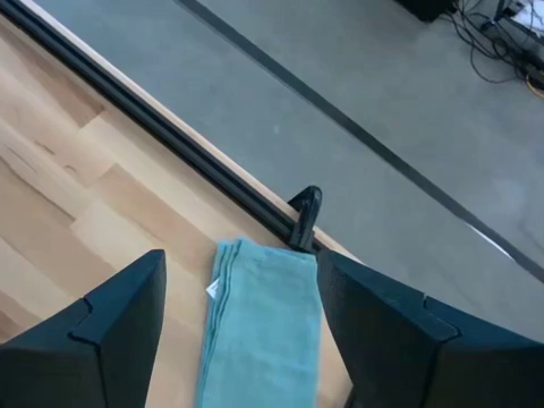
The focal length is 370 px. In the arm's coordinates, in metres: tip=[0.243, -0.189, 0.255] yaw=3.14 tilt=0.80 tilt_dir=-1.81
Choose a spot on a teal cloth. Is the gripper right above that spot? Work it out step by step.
Teal cloth: pixel (264, 317)
Spot straight below the gripper: (160, 333)
Error right in the image ≈ 0.103 m
Error up in the image ≈ 0.017 m
Image right, in the arm's axes = (cos(yaw), sin(yaw)) = (cos(3.14), sin(3.14)) = (-1.000, 0.002)
Image up, in the arm's axes = (-sin(yaw), cos(yaw)) = (-0.002, -1.000)
Move = error right × image right + error up × image up = 0.103 × (-1.000, 0.002) + 0.017 × (-0.002, -1.000) = (-0.103, -0.017) m
Goal = tip + move = (0.243, -0.189) + (-0.103, -0.017) = (0.140, -0.206) m
Length of the move = √((-0.103)² + (-0.017)²) = 0.104 m
Lined up (within 0.02 m)? 0.104 ≥ 0.02, so no
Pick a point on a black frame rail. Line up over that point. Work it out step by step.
Black frame rail: pixel (139, 108)
Spot straight below the gripper: (160, 333)
Error right in the image ≈ -0.040 m
Error up in the image ≈ 0.240 m
Image right, in the arm's axes = (cos(yaw), sin(yaw)) = (cos(3.14), sin(3.14)) = (-1.000, 0.002)
Image up, in the arm's axes = (-sin(yaw), cos(yaw)) = (-0.002, -1.000)
Move = error right × image right + error up × image up = -0.040 × (-1.000, 0.002) + 0.240 × (-0.002, -1.000) = (0.040, -0.240) m
Goal = tip + move = (0.243, -0.189) + (0.040, -0.240) = (0.283, -0.429) m
Length of the move = √(0.040² + (-0.240)²) = 0.243 m
Lined up to begin with (within 0.02 m)? 0.243 ≥ 0.02, so no
